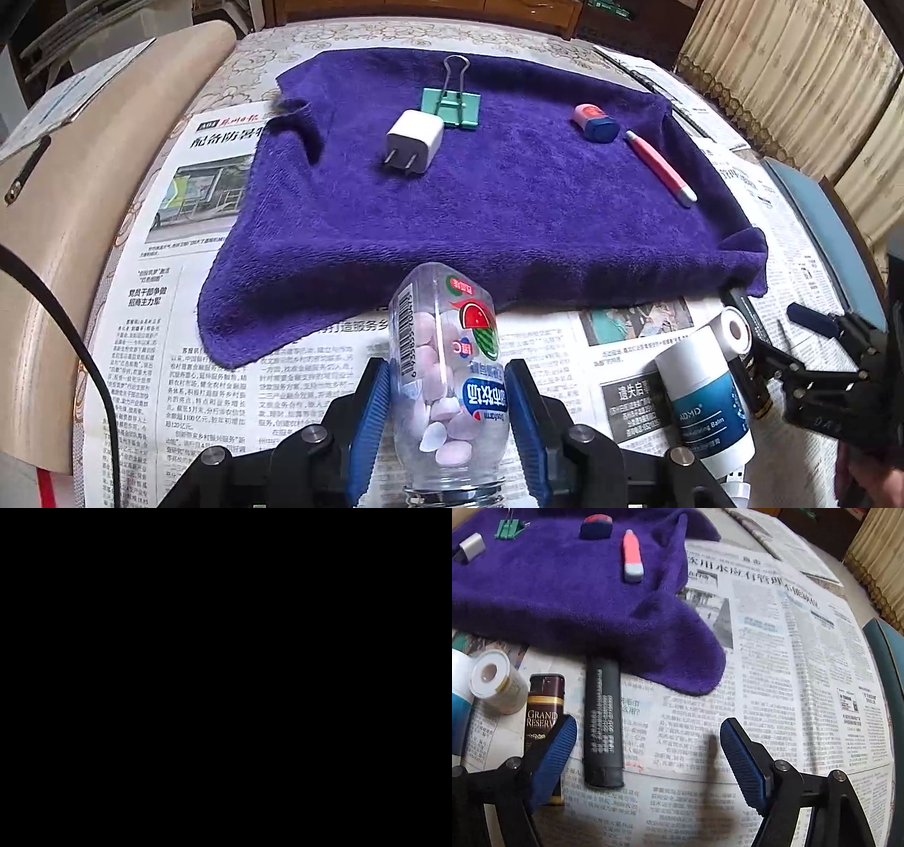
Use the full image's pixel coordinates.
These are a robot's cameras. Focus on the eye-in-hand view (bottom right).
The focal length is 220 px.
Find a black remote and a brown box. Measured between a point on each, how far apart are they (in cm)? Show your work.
Black remote: pixel (603, 665), depth ≈ 12.7 cm
Brown box: pixel (545, 701), depth ≈ 11.3 cm
Gap in the image plane ≈ 3.7 cm
Depth gap = 12.7 - 11.3 = 1.4 cm
Straight-line distance = √(gap in the image plane² + depth gap²) = √(3.7² + 1.4²) = 4.0 cm
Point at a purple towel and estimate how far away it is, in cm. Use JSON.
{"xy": [560, 590], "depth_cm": 16.5}
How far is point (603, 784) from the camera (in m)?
0.10
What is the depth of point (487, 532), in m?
0.22
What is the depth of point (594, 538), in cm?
21.0
